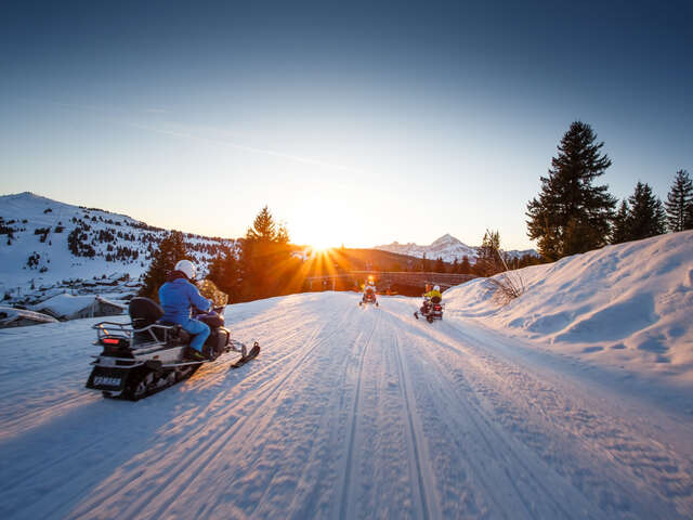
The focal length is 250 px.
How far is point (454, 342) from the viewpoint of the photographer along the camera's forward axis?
689cm

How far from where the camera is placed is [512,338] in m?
7.21

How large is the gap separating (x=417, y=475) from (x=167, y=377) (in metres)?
3.73

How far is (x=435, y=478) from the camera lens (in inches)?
88.0

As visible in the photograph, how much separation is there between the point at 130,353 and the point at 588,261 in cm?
1260

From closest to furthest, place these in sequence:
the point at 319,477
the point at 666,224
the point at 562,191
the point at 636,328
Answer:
the point at 319,477 < the point at 636,328 < the point at 562,191 < the point at 666,224

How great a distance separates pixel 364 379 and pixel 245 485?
244 cm

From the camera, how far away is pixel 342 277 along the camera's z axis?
1417 inches

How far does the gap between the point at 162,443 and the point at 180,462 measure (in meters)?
0.41

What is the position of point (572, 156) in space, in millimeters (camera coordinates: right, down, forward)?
(18077, -8280, 20219)

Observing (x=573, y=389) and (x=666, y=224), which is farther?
(x=666, y=224)

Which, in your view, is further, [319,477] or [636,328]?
[636,328]

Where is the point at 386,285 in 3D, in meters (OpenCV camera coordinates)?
(5.85, 3.77, 37.41)

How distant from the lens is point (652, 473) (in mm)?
2400

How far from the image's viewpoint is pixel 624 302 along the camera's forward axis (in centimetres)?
608

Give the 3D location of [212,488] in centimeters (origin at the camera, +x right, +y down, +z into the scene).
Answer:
(-109, 186, 206)

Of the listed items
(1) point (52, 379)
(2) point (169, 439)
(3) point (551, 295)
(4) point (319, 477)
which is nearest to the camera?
(4) point (319, 477)

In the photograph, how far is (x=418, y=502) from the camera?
200 centimetres

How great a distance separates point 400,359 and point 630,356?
4336 millimetres

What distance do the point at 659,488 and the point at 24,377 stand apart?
25.0 ft

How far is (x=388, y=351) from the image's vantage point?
19.3ft

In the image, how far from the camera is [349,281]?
37.3m

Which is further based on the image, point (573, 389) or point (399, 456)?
point (573, 389)
